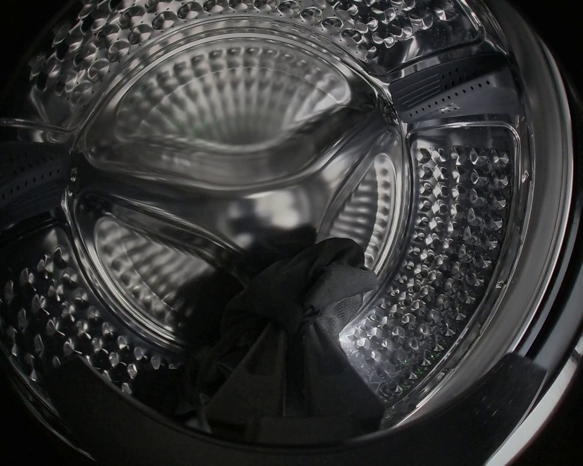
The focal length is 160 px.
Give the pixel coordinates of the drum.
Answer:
[455,213]

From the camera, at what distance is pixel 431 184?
20.1 cm

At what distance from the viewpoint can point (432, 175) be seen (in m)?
0.196
